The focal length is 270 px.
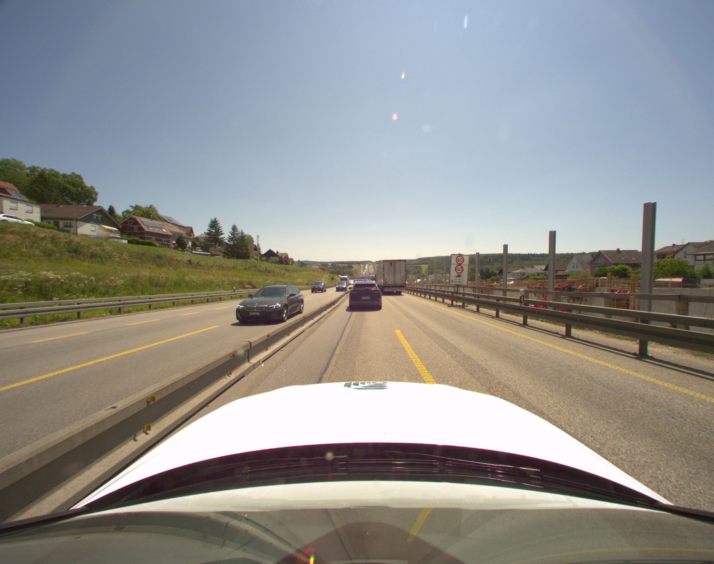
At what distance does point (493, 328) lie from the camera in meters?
8.73

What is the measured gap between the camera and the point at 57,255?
1221 inches

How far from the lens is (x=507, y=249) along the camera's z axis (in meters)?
19.7

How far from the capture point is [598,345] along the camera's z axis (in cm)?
627

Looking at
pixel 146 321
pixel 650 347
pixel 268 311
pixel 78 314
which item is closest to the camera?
pixel 650 347

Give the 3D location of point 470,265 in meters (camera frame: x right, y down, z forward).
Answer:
(7.02, -0.97, 17.27)

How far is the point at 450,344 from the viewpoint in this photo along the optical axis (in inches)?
254

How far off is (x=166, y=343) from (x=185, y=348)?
110 cm

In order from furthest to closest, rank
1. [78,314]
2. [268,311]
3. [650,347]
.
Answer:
[78,314], [268,311], [650,347]

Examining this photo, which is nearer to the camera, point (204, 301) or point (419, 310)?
point (419, 310)

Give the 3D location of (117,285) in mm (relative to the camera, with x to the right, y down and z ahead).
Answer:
(-17598, 398, 19221)

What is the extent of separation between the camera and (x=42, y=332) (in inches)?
357

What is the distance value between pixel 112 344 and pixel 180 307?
12.4 m

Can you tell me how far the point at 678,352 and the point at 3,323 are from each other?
20.5 metres

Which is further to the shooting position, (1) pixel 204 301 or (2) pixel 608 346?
(1) pixel 204 301

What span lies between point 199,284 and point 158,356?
88.0ft

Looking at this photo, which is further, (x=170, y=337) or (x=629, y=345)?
(x=170, y=337)

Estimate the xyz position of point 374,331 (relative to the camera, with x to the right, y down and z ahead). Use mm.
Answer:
(380, 1569, 8285)

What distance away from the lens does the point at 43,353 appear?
241 inches

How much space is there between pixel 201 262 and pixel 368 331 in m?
75.1

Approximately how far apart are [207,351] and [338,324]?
4571 millimetres

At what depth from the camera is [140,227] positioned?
76106 mm

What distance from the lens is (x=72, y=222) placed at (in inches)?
2296
